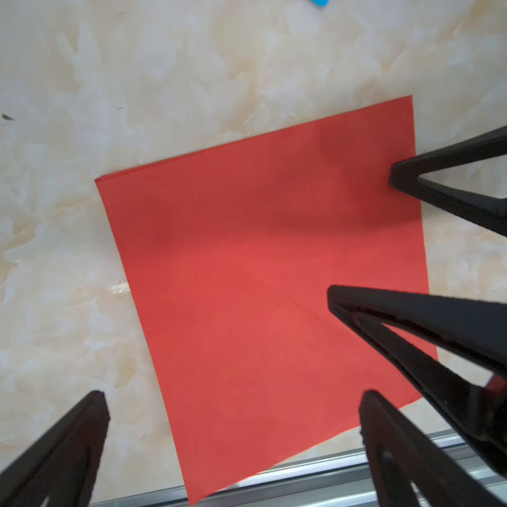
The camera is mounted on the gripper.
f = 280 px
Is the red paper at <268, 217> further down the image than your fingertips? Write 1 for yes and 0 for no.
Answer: 0
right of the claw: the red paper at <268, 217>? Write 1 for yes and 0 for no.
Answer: 1
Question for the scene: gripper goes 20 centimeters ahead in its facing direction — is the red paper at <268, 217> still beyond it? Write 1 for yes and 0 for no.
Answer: 0
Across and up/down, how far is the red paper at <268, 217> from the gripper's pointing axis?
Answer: right: 2.0 centimeters, up: 2.4 centimeters
